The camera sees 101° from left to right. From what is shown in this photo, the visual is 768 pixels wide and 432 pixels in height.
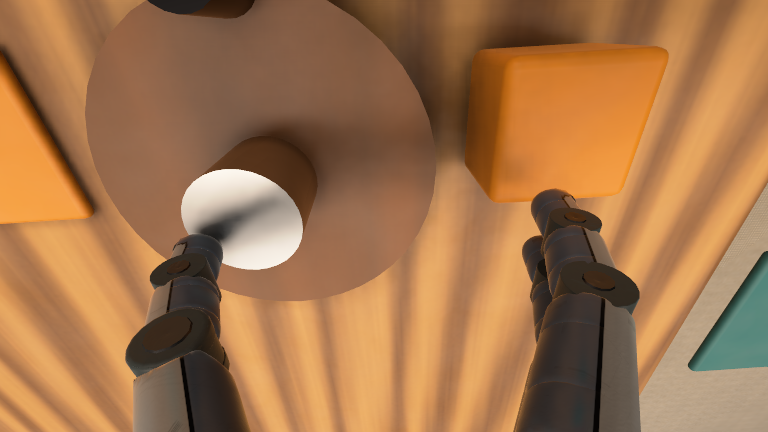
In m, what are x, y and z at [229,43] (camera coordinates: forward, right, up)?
(0.125, -0.061, 0.068)

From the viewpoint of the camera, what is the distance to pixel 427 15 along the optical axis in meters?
0.146

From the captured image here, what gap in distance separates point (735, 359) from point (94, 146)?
1.559 ft

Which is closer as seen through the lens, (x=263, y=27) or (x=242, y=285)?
(x=263, y=27)

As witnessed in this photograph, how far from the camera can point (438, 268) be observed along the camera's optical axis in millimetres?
221

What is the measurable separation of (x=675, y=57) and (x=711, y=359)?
0.873ft

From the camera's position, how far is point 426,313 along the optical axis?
24.2 centimetres

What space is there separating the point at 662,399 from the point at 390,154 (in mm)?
2824

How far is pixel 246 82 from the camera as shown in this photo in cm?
13.2

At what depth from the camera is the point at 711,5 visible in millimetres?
148

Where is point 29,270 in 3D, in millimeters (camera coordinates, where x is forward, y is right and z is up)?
(208, -232, -36)

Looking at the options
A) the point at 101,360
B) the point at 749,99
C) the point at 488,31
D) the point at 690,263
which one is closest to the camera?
the point at 488,31

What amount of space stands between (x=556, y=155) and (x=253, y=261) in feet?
0.427

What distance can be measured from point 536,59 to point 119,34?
15.6 centimetres

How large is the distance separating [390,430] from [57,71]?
37.3 cm

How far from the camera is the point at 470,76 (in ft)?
0.523

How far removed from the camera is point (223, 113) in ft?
0.452

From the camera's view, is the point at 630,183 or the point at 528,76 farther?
the point at 630,183

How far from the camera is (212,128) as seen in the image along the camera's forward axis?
0.141 meters

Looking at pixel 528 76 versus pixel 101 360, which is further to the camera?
pixel 101 360

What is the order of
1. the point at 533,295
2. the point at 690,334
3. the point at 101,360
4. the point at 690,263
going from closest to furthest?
1. the point at 533,295
2. the point at 690,263
3. the point at 101,360
4. the point at 690,334

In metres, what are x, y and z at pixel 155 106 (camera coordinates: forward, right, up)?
(0.135, -0.097, 0.047)

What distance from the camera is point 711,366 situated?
10.86 inches
